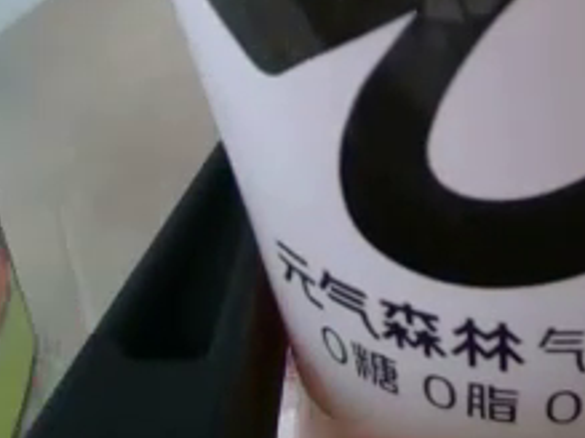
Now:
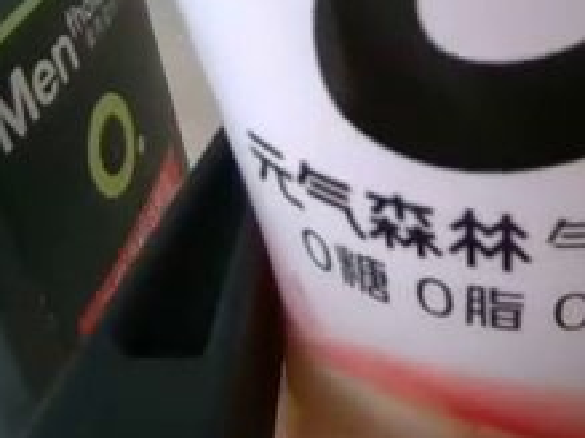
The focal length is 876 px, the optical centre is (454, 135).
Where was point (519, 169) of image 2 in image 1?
moved
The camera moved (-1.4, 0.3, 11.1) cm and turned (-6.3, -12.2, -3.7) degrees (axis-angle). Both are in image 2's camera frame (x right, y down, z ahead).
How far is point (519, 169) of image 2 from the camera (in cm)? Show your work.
Same point in image 1: it moved, so can't triangulate
Depth ≈ 6.4 cm
